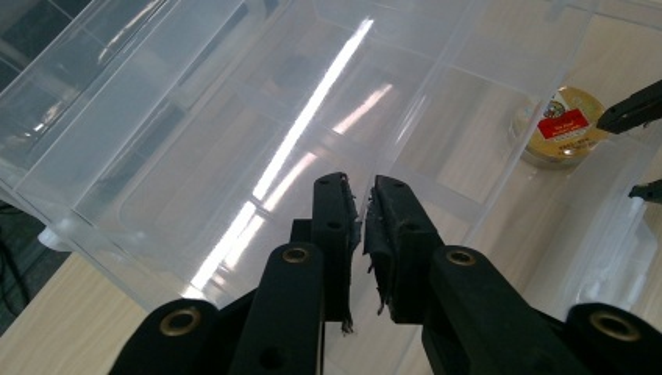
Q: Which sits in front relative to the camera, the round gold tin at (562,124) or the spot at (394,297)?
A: The spot at (394,297)
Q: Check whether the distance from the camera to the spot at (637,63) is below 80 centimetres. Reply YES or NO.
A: YES
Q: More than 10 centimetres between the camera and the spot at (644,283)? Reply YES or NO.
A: YES
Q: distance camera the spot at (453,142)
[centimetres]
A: 32.2 centimetres
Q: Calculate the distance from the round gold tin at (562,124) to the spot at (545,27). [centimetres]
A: 13.2 centimetres
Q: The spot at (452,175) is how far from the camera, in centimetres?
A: 31.0 centimetres
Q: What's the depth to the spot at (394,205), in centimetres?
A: 9.1 centimetres
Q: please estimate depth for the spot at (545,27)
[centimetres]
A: 34.8 centimetres
